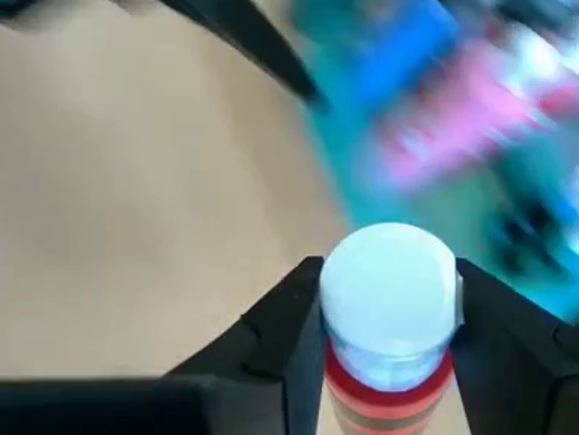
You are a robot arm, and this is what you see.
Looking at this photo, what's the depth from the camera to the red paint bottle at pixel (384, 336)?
roughly 8.3 cm
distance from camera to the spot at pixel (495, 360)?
roughly 7.5 cm
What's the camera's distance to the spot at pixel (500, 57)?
roughly 25.4 cm
